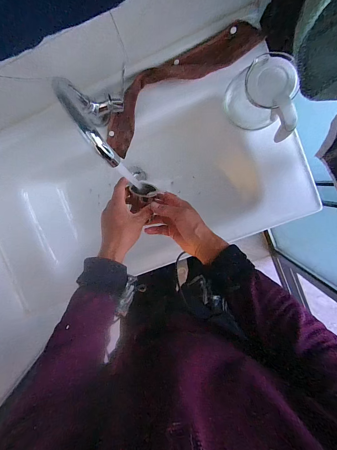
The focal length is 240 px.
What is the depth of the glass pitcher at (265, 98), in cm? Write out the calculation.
Edges: (276, 52), (276, 143)
Real size ≈ 17.9 cm
Size in the image = 143 − 52 = 91 px
Depth = focal length × real size / size in the image = 240 × 17.9 / 91 = 47.2 cm
